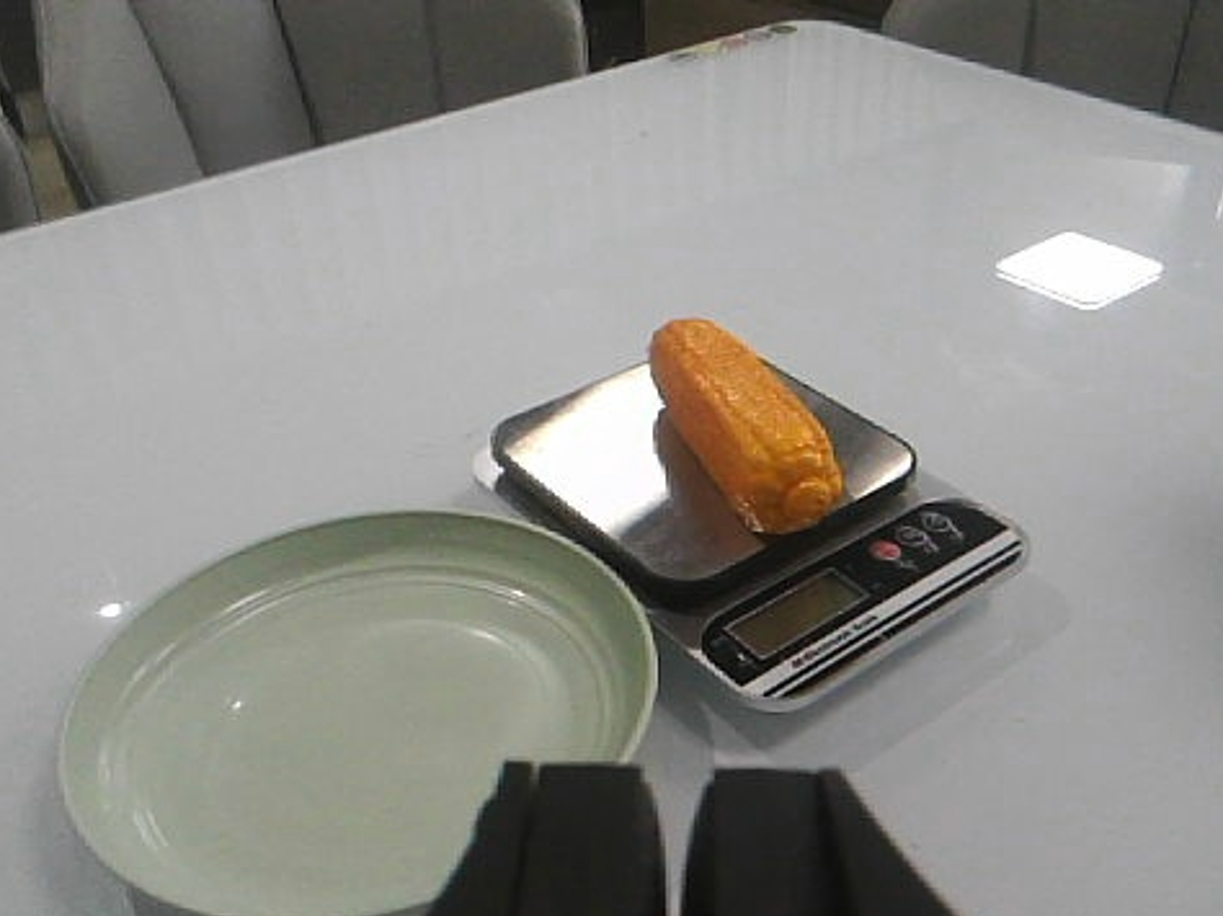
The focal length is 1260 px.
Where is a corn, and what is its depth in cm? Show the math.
Location: (762, 445)
Edge pixels: (697, 454), (787, 389)
Apparent size = √((787 - 697)² + (454 - 389)²) = 111 px
Actual size ≈ 4.3 cm
Depth = focal length · actual size / apparent size = 1260 · 4.3 / 111 = 48.8 cm
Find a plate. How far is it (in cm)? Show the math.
Location: (287, 746)
Edge pixels: (119, 874), (574, 548)
Apparent size = √((574 - 119)² + (874 - 548)²) = 560 px
Actual size ≈ 19.3 cm
Depth = focal length · actual size / apparent size = 1260 · 19.3 / 560 = 43.4 cm
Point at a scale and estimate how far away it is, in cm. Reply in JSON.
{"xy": [795, 612], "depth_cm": 46.4}
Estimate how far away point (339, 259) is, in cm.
78.5
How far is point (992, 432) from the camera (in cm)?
60.6
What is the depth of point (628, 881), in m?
0.094
